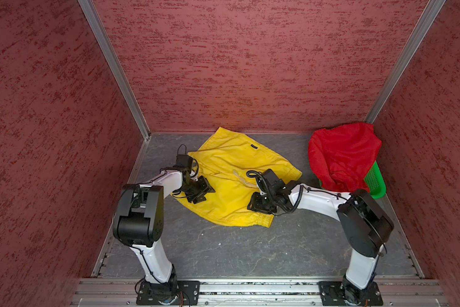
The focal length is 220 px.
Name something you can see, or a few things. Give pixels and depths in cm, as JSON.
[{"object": "aluminium mounting rail", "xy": [400, 293], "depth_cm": 77.1}]
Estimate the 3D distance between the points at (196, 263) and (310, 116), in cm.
87.4
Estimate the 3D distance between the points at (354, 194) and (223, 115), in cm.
80.4
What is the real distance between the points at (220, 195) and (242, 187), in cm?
10.2
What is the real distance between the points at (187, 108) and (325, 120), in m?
0.727
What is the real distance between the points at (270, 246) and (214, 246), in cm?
21.2
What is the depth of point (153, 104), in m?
1.123
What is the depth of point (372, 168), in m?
0.999
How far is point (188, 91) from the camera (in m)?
1.066
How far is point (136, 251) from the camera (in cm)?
53.8
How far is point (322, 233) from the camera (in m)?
0.893
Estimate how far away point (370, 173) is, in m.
1.012
